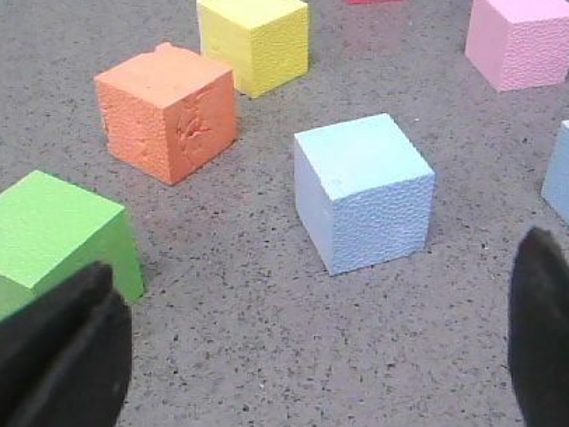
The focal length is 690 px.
Prompt: Measure the straight-line distance from point (530, 45) to point (160, 388). Use mm. Answer in JSON.
Response: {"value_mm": 359}

Prompt: For this image, determine the depth of point (160, 388). Use mm. Answer in JSON.
Response: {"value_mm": 339}

Prompt: distance camera point (485, 60)
Use mm. Answer in JSON.
Response: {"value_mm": 535}

Prompt: Tell me the distance from the viewpoint to point (530, 45). Use mm. Answer in JSON.
Response: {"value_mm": 500}

